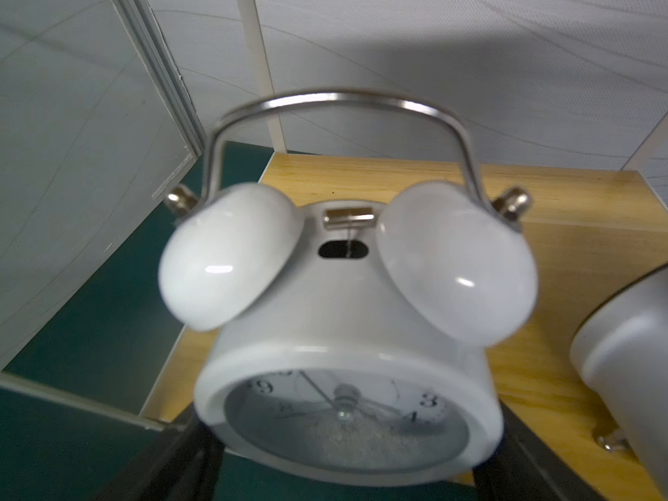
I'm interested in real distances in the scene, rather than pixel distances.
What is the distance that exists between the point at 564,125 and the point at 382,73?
25.9cm

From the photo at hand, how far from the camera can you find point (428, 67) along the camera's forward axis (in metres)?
0.377

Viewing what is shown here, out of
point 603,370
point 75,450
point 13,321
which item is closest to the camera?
point 603,370

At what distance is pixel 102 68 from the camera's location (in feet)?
1.290

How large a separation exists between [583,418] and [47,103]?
1.857 ft

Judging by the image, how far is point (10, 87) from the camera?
31.1cm

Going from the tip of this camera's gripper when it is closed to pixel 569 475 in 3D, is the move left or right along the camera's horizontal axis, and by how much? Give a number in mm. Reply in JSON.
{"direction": "right", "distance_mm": 41}

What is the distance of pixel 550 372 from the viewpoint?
0.438 ft

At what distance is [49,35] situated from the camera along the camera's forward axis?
0.333 meters

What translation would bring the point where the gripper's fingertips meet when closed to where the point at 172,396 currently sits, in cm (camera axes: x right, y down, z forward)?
(-8.2, 1.4, 3.8)

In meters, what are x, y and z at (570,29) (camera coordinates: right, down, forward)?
(0.266, -0.232, 0.312)

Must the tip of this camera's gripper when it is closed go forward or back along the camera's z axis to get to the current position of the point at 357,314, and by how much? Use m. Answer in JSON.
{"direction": "back", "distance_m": 0.036}

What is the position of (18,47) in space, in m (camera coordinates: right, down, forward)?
(-0.352, -0.211, 0.310)

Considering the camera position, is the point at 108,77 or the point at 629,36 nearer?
the point at 629,36

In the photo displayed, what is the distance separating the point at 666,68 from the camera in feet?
1.023

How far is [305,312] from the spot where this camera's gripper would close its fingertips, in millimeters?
53

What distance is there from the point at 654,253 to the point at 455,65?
0.304 metres

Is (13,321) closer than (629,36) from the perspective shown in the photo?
No

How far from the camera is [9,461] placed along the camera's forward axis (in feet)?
0.876

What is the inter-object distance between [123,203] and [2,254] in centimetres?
15.6

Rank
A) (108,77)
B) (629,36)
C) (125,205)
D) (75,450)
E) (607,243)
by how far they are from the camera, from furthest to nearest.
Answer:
(125,205) → (108,77) → (629,36) → (75,450) → (607,243)

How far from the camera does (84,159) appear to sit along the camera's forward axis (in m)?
0.394

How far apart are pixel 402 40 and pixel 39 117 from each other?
46.1 centimetres

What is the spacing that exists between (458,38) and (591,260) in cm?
30.6

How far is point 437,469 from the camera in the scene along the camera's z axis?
7.7 cm

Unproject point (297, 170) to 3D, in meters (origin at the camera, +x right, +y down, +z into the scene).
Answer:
(-0.031, -0.064, 0.239)

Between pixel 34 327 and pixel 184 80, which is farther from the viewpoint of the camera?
pixel 184 80
